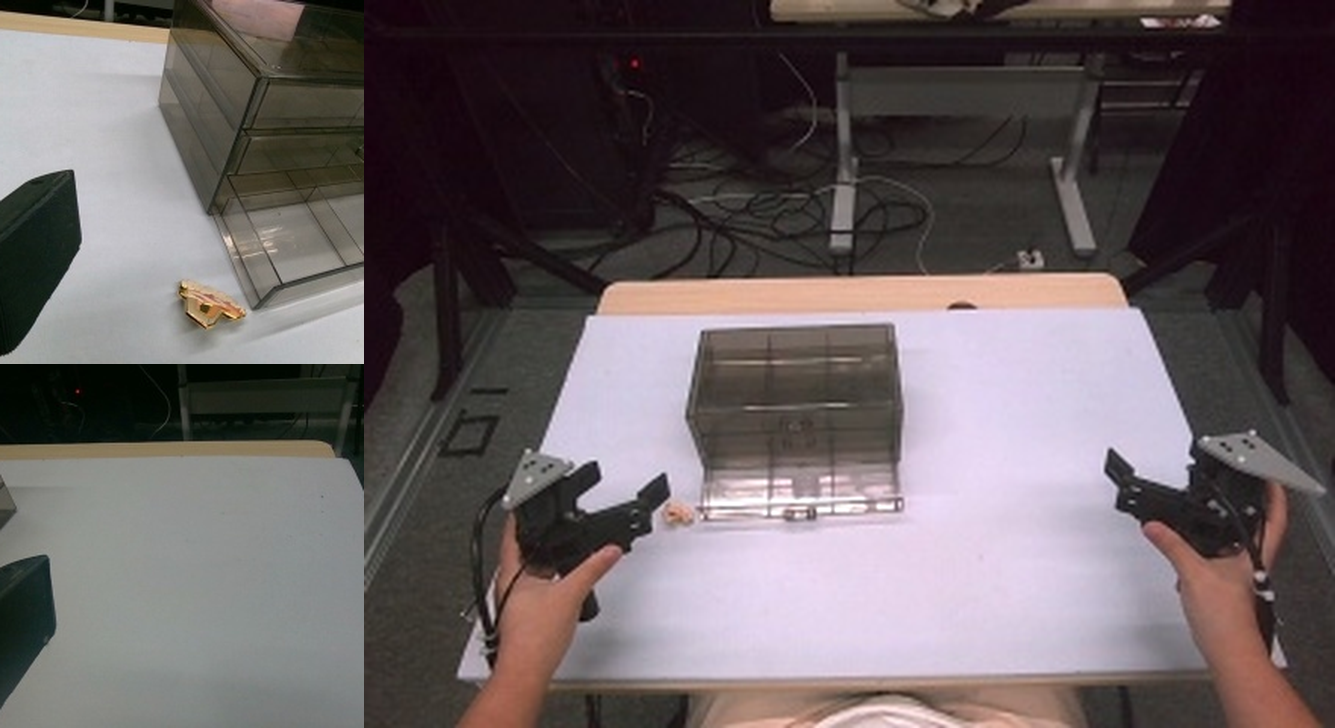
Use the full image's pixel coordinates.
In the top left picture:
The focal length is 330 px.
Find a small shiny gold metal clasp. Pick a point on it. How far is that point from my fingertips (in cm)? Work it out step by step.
Where the fingertips would meet: pixel (232, 187), depth ~ 11.2 cm
Small shiny gold metal clasp: pixel (211, 303), depth ~ 17.2 cm
Ahead = object depth - fingertip depth = 17.2 - 11.2 = 6.0 cm
Right of the fingertips ~ -0.6 cm
Down from the fingertips ~ 6.2 cm
Straight-line distance = sqrt(ahead**2 + right**2 + down**2) = sqrt(6.0**2 + (-0.6)**2 + 6.2**2) = 8.6 cm
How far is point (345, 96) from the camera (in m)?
0.187
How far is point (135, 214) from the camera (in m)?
0.212
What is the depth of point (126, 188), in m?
0.225
